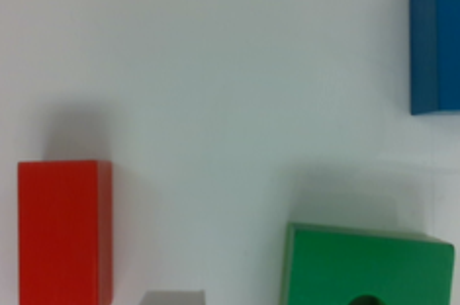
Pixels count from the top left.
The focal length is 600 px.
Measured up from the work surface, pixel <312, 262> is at 29 mm.
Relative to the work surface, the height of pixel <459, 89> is 27 mm.
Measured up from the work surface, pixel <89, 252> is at 30 mm.
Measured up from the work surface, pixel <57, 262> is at 30 mm.
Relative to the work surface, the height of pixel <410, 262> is 30 mm.
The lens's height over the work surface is 252 mm.
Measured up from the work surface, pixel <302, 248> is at 29 mm.
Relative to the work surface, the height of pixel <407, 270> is 30 mm.
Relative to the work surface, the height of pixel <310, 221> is 0 mm.
